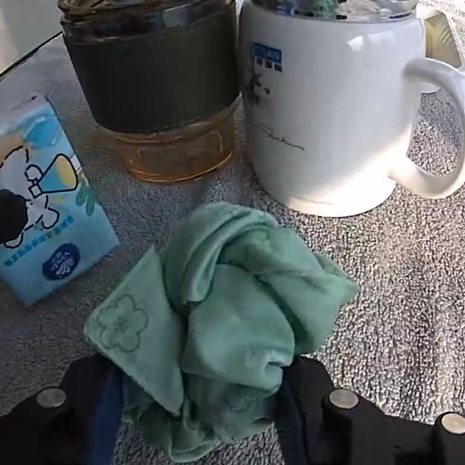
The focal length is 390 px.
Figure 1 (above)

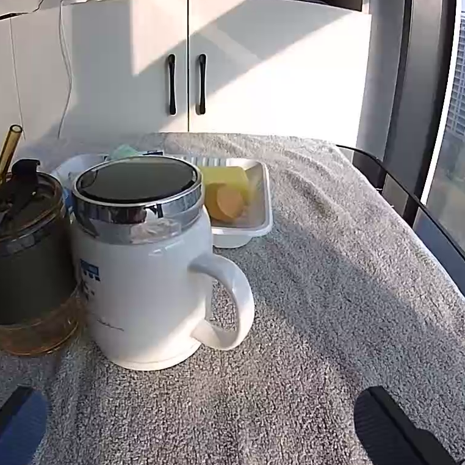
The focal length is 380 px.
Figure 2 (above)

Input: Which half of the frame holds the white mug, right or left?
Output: left
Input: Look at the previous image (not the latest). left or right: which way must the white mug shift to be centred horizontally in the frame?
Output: left
